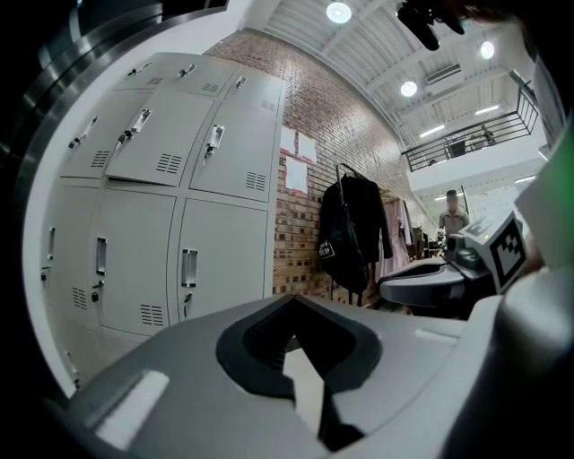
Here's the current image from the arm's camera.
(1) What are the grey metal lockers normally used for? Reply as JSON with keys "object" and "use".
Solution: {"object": "lockers", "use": "storing personal belongings securely"}
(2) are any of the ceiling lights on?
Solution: Yes, several are lit.
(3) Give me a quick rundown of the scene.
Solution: It's an indoor space with a brick wall, a white ceiling with lights, and a raised level with a railing on the right. Grey metal storage units stand on the left, and dark and pink clothes hang near the wall. A person is in the background on the right, and grey and black gripper hardware fills the foreground.
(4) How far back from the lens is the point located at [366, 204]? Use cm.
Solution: About 91.9cm.
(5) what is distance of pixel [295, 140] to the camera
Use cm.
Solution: About 108.3cm.
